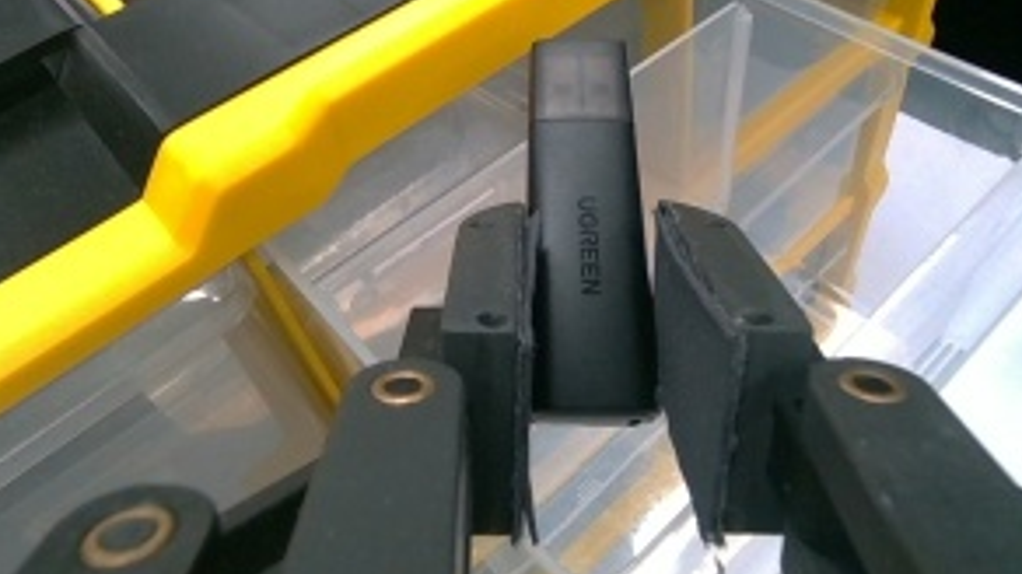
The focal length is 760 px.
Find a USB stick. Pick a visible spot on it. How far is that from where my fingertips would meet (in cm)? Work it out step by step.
Where the fingertips would meet: pixel (577, 274), depth: about 11.4 cm
USB stick: pixel (589, 295), depth: about 9.3 cm
Forward = object depth - fingertip depth = 9.3 - 11.4 = -2.1 cm
Right of the fingertips: about 0.0 cm
Down from the fingertips: about 0.1 cm
Distance = sqrt(forward^2 + right^2 + down^2) = sqrt((-2.1)^2 + 0.0^2 + 0.1^2) = 2.1 cm
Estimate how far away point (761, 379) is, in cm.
7.5
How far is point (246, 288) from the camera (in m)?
0.14
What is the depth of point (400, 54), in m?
0.13
